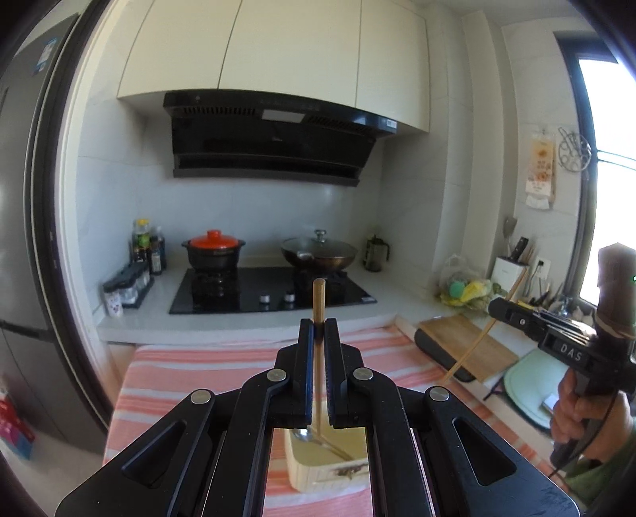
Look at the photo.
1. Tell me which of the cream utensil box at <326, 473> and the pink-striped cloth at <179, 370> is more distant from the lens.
That's the pink-striped cloth.
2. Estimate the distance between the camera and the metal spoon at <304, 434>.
328 mm.
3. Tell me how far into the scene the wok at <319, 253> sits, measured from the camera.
Looks like 899 mm.
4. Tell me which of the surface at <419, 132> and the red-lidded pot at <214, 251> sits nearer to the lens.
The red-lidded pot at <214, 251>, it seems.
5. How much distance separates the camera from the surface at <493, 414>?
It's roughly 411 mm from the lens.
